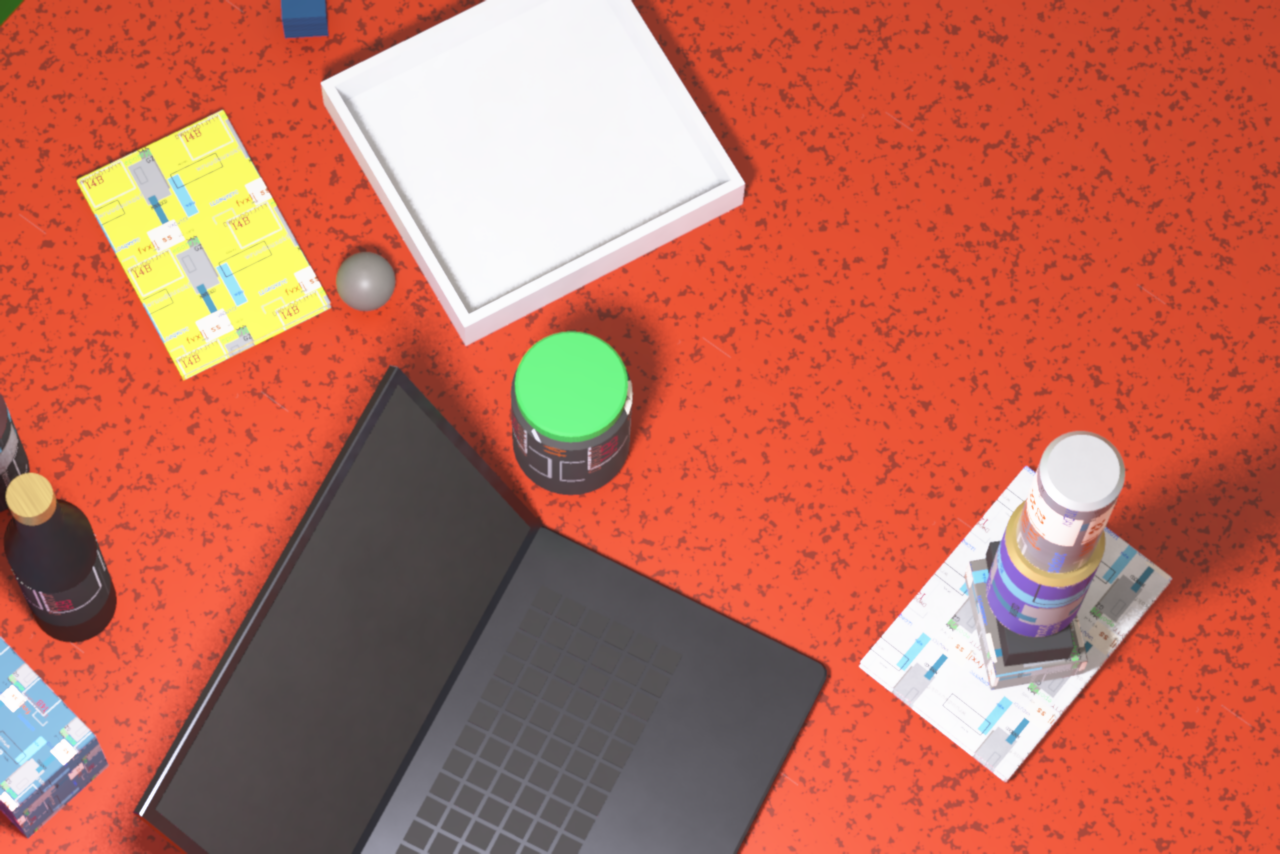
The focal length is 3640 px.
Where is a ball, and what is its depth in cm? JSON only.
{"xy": [365, 281], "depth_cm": 260.9}
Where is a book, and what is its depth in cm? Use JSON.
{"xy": [203, 244], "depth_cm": 265.1}
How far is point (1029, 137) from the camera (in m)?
2.70
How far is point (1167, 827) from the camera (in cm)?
252.6
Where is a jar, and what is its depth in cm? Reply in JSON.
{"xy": [571, 413], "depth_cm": 249.3}
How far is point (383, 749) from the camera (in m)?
2.49
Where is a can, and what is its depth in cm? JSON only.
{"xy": [1070, 501], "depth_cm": 225.4}
